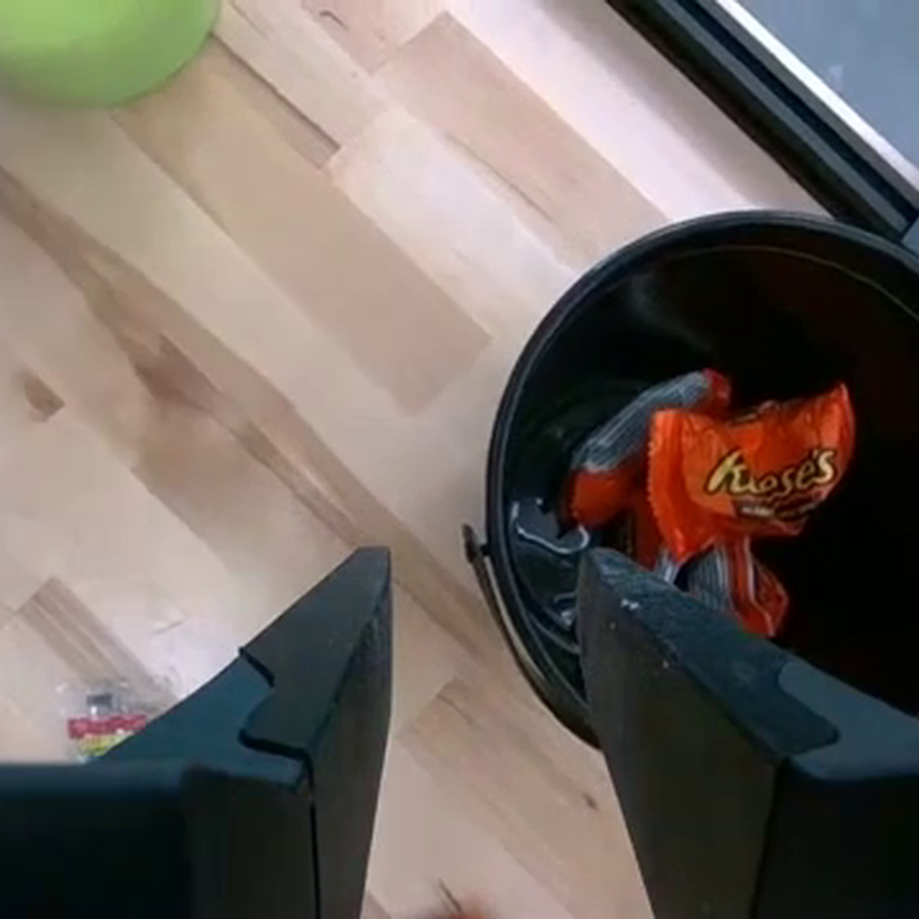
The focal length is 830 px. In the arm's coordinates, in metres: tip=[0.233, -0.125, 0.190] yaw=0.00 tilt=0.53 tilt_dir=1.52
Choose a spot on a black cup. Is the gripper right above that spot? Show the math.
Black cup: at (493, 511)
Where the gripper would land: (439, 596)
Offset right in the image ≈ 0.007 m
Offset up in the image ≈ 0.019 m
Image right, in the arm's axes = (cos(yaw), sin(yaw)) = (cos(0.00), sin(0.00)) = (1.000, 0.000)
Image up, in the arm's axes = (-sin(yaw), cos(yaw)) = (0.000, 1.000)
Move = offset right × image right + offset up × image up = 0.007 × (1.000, 0.000) + 0.019 × (0.000, 1.000) = (0.007, 0.019) m
Target = tip + move = (0.233, -0.125) + (0.007, 0.019) = (0.240, -0.106) m
Length of the move = √(0.007² + 0.019²) = 0.02025 m
Lined up (within 0.02 m)? 0.02025 ≥ 0.02, so no
